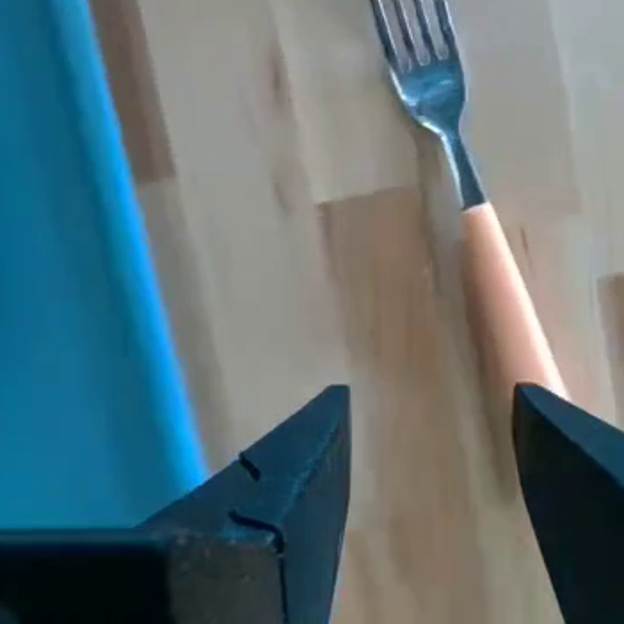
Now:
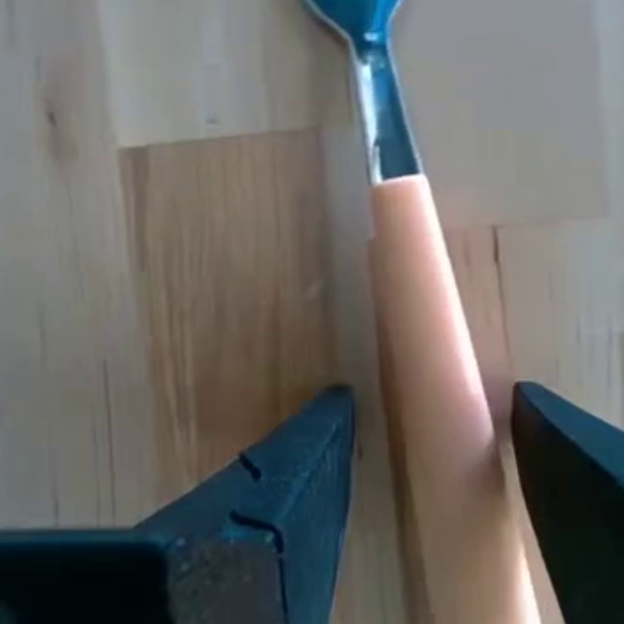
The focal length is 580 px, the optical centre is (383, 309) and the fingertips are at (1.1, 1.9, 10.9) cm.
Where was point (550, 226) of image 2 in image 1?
[553, 224]
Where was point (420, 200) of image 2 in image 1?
[489, 218]
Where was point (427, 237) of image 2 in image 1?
[496, 240]
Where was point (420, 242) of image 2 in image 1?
[492, 244]
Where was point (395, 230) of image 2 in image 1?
[477, 237]
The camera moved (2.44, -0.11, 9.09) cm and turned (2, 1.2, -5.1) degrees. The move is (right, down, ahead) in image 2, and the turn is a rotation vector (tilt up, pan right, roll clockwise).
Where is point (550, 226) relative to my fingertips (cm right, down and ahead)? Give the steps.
In image 1: (553, 224)
Lens distortion: small
Without the rotation = (553, 224) rotated by (-2, -1.2, 5.1) degrees = (545, 260)
Disparity in y = 260 - 226 = 34 px
Pixels from centre = 260 - 309 = -49 px
Depth = (focal length × move down - pixels from centre × move ahead) / disparity = (580 × (-0.11) - (-49) × 9.09) / 34 = (-63.8 - (-445.41)) / 34 = 381.61 / 34 = 11.2 cm
Right of the camera = (x - centre x) × depth / focal length = (550 - 383) × 11.2 / 580 = 3.2 cm
Down from the camera = (y - centre y) × depth / focal length = (226 - 309) × 11.2 / 580 = -1.6 cm
Offset = (right, down, depth) - fingertips = (3.2, -1.6, 11.2) - (1.1, 1.9, 10.9) = (2.1, -3.5, 0.3) cm
If I closed now, would that point be between the fingertips? no
